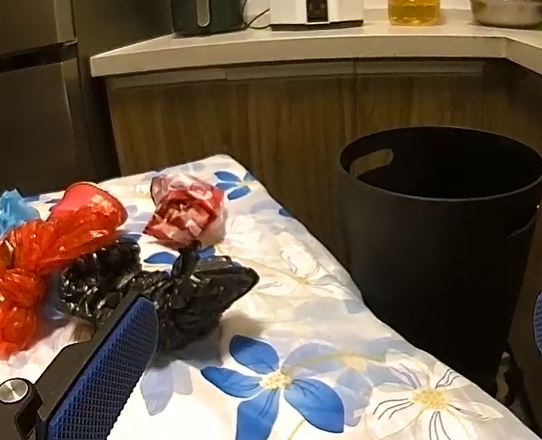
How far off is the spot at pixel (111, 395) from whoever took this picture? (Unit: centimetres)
Estimated at 9.3 centimetres.
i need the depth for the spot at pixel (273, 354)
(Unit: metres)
It's about 0.332 metres away.
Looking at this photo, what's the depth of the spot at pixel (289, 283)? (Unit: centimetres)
42.2 centimetres.
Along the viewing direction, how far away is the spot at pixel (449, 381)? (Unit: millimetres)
Estimated at 302 millimetres.
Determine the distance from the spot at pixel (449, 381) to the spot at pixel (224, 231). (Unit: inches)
Somewhere around 11.6 inches.
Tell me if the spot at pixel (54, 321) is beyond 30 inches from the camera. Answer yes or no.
no
